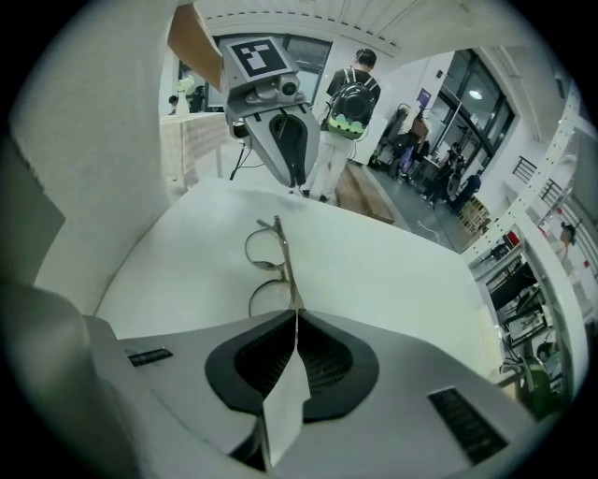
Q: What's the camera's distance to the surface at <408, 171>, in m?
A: About 2.732 m
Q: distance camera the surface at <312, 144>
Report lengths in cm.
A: About 16.3 cm
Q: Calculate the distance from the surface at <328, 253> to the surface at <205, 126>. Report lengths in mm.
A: About 1272 mm
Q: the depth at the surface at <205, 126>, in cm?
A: About 76.6 cm
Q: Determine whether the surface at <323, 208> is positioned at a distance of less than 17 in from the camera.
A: Yes
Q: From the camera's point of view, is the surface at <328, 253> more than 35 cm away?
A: No
